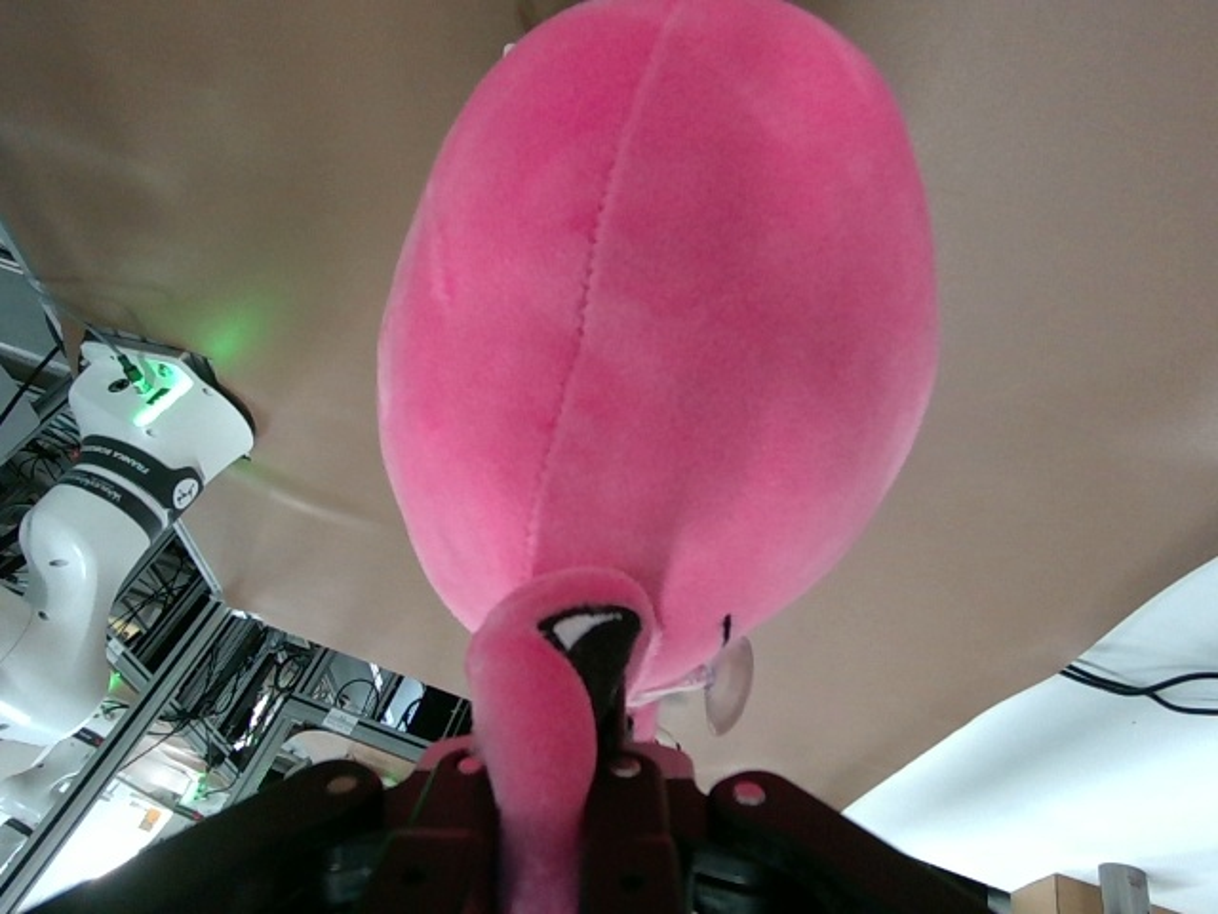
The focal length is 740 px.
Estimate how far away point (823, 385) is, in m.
0.16
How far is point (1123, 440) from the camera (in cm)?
53.5
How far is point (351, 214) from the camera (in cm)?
60.7
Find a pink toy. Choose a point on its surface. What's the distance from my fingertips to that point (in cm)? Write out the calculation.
Where the fingertips would meet: pixel (568, 744), depth ≈ 16.4 cm
Pink toy: pixel (657, 337), depth ≈ 14.6 cm
Forward = object depth - fingertip depth = 14.6 - 16.4 = -1.8 cm
Right of the fingertips ≈ 1.9 cm
Down from the fingertips ≈ -8.7 cm
Distance = √(forward² + right² + down²) = √((-1.8)² + 1.9² + (-8.7)²) = 9.1 cm
